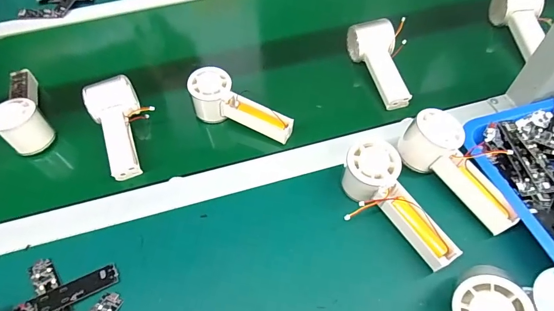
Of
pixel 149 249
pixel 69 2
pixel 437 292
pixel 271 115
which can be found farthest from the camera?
pixel 69 2

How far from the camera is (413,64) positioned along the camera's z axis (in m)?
0.73

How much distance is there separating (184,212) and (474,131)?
0.37m

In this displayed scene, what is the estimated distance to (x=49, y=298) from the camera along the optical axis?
0.36 meters

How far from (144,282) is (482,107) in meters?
0.50

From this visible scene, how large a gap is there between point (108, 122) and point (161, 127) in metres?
0.11

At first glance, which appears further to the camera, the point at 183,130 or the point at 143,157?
the point at 183,130

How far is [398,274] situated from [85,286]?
12.79 inches

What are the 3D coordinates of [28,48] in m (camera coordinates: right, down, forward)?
(-0.693, -0.298, 0.985)

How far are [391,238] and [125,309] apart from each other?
0.29m

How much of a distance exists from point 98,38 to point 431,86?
3.195 ft

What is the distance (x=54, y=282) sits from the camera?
0.38 meters

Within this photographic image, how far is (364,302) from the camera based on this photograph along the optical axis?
13.85 inches

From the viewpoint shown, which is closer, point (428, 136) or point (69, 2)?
point (428, 136)

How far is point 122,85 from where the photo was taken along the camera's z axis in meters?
0.49

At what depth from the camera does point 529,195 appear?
15.74 inches

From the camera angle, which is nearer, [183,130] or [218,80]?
[218,80]

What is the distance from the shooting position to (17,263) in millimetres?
391

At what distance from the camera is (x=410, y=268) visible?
36.9 centimetres

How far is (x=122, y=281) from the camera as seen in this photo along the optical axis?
1.237ft

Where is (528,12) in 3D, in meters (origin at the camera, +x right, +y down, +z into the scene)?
(0.407, -0.233, 0.572)

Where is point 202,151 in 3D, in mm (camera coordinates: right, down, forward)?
(-115, -6, 545)

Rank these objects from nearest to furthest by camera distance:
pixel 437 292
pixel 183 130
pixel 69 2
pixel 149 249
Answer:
pixel 437 292 < pixel 149 249 < pixel 183 130 < pixel 69 2
